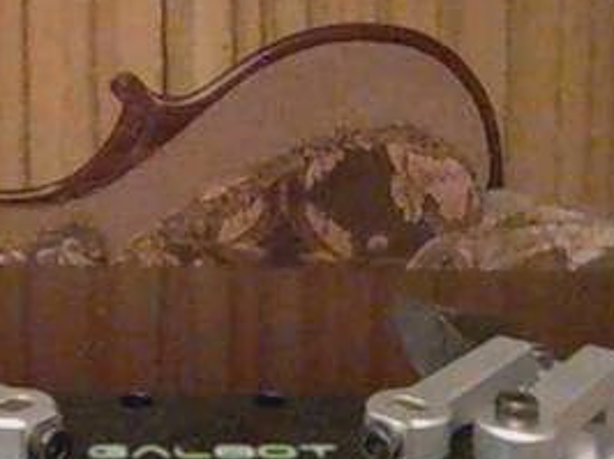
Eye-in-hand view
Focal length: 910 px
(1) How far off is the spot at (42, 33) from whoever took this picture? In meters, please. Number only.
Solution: 2.40
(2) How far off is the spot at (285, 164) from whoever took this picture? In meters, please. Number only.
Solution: 1.76
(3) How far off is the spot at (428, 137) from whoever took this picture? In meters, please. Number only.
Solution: 1.80
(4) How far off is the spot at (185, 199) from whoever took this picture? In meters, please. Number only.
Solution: 1.89
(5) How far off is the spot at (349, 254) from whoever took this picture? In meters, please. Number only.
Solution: 1.74
